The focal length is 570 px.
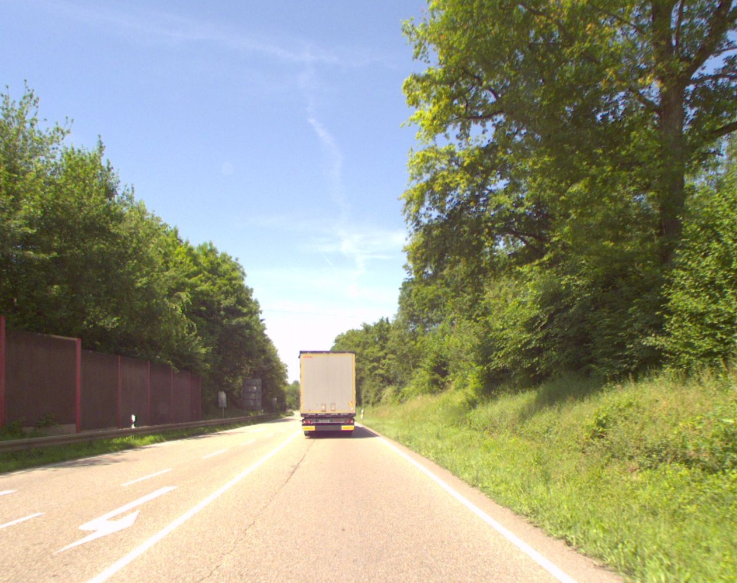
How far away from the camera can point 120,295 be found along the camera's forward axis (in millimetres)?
28148

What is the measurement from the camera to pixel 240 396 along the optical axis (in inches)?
2930

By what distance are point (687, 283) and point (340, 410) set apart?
624 inches

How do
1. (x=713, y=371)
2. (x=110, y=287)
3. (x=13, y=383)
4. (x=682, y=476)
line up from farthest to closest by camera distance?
1. (x=110, y=287)
2. (x=13, y=383)
3. (x=713, y=371)
4. (x=682, y=476)

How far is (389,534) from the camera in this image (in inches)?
243

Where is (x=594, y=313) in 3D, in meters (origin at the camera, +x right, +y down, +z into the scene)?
(6.53, 0.74, 17.11)

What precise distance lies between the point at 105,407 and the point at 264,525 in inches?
858

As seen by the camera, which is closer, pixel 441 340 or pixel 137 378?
pixel 137 378

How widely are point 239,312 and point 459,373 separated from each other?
94.8ft

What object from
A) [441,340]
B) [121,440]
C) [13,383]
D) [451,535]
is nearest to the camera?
[451,535]

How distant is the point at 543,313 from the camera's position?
1910 cm

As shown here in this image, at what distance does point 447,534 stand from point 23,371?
1962cm

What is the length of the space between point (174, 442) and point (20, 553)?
20.1 meters

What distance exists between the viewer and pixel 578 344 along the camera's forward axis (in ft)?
55.6

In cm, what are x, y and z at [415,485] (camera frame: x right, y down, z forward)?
(84, 351, 1004)

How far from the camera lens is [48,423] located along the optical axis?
68.3 feet

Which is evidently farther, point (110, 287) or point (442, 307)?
point (442, 307)

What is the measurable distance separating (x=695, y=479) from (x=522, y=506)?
2.22 meters

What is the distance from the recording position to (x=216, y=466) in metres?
13.5

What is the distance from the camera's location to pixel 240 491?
9.51 metres

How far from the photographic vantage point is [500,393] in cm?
2347

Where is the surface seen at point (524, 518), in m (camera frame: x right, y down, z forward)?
(1.98, 2.86, 6.96)

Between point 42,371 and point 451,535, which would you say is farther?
point 42,371
